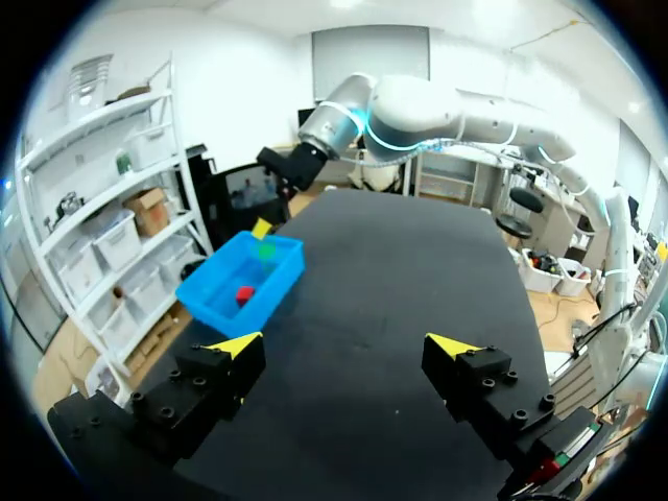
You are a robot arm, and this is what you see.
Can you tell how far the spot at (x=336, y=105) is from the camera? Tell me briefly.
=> Somewhere near 327 millimetres.
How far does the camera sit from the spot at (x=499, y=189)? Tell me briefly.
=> Approximately 2242 millimetres.
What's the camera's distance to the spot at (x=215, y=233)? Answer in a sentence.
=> It's 1184 millimetres away.
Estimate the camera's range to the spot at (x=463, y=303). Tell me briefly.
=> 385 millimetres from the camera.
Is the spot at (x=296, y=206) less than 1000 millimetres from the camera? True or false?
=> false
